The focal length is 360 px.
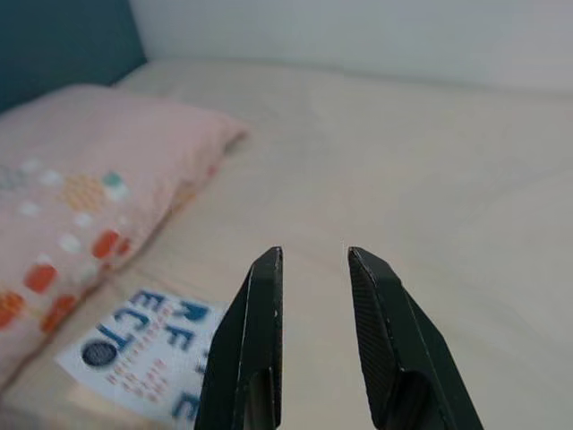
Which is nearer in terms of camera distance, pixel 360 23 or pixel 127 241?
pixel 127 241

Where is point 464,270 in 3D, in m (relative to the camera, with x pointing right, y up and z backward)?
(0.239, -0.079, -0.486)

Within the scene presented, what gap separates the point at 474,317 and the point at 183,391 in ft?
1.122

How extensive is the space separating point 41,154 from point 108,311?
243mm

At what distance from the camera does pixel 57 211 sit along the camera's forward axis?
459 millimetres

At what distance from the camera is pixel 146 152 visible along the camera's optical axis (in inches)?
22.37

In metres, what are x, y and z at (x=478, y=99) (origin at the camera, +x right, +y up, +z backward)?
(0.431, 0.247, -0.810)

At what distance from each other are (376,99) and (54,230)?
0.669 metres

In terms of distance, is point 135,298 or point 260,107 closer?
point 135,298

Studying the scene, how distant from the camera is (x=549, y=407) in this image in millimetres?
367

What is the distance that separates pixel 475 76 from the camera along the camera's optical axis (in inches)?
33.80

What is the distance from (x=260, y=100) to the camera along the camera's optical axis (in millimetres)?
827

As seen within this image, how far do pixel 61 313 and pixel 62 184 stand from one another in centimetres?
16.6

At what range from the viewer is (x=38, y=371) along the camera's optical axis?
42.9cm

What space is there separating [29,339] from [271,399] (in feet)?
1.509

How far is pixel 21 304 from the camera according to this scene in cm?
40.3

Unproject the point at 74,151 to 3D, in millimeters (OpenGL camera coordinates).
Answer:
(-307, 86, -531)

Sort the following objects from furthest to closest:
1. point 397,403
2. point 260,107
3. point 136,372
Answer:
point 260,107 > point 136,372 > point 397,403

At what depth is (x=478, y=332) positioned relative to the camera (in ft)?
1.385

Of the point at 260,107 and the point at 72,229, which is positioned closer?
the point at 72,229

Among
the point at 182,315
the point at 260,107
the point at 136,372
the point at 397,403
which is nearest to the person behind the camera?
the point at 397,403

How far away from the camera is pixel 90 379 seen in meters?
0.360

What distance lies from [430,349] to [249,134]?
0.711m
